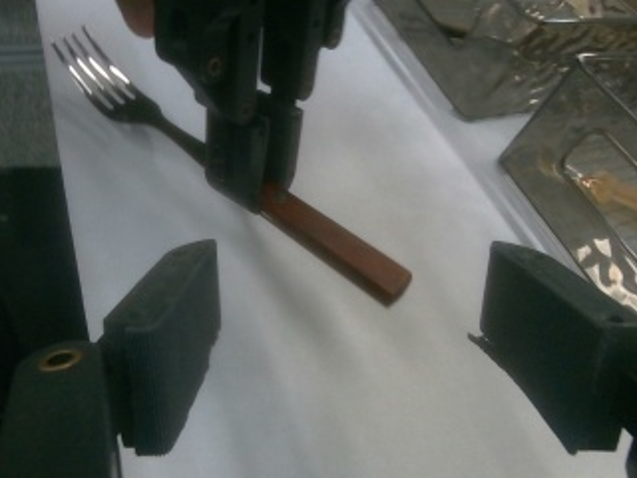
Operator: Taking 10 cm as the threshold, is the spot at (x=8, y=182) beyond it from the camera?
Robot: Yes
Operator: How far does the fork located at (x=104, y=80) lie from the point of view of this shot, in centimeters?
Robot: 23.4
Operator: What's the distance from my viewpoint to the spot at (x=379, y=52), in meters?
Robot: 0.319
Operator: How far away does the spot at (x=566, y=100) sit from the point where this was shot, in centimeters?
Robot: 23.2
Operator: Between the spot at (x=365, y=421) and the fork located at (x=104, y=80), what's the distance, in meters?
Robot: 0.218
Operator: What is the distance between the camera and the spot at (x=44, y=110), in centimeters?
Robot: 95.9
